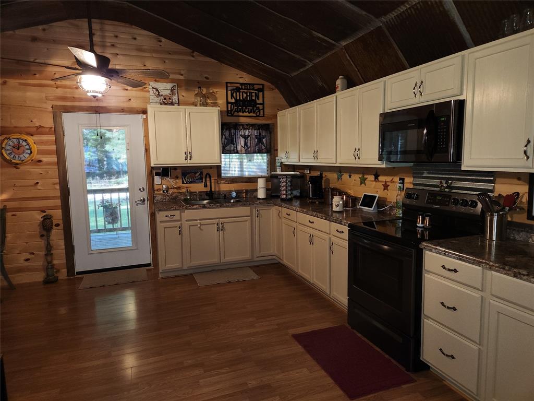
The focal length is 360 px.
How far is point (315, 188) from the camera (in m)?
4.555
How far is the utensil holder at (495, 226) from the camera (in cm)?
234.0
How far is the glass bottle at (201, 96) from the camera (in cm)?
478.5
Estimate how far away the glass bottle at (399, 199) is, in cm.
335.2
